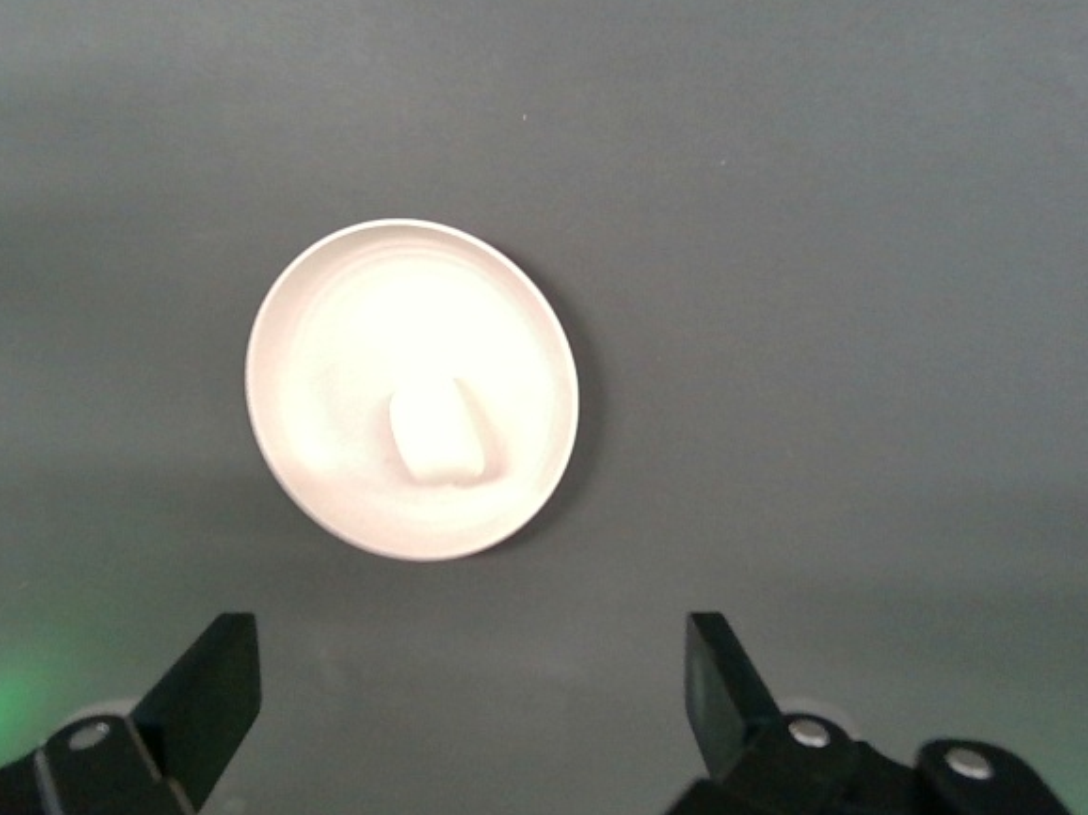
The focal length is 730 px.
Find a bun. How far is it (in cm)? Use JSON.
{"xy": [439, 433], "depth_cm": 42.1}
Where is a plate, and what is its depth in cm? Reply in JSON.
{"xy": [332, 322], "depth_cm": 42.2}
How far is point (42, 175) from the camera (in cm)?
45.4
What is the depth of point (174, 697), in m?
0.119
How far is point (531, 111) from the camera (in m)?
0.391
